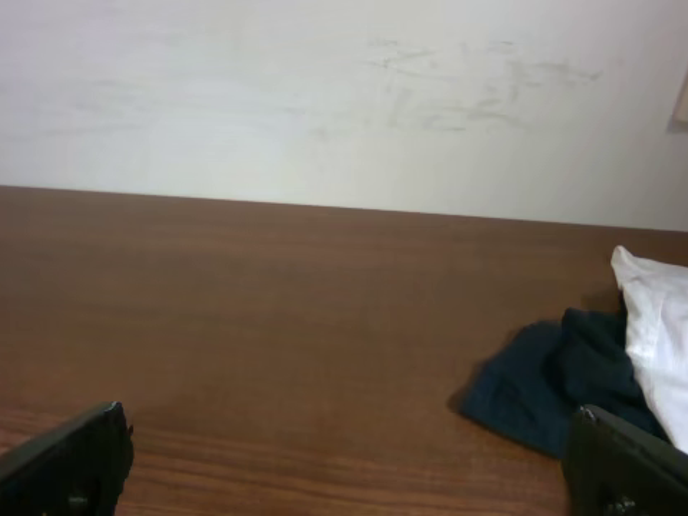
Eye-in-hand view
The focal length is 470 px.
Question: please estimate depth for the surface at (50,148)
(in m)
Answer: 0.634

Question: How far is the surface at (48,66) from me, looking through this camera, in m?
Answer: 0.581

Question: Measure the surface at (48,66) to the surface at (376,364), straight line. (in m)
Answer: 0.558

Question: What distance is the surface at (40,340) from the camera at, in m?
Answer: 0.371

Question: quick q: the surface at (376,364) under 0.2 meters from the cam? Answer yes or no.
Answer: no

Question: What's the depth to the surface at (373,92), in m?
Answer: 0.558

